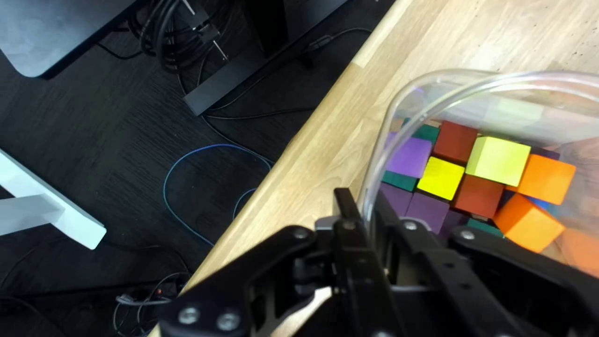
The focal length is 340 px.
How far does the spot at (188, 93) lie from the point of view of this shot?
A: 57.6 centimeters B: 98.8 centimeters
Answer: B
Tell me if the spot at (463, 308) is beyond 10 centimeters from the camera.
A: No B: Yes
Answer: A
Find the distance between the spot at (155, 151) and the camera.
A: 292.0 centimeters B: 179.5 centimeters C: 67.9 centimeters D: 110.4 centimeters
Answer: D
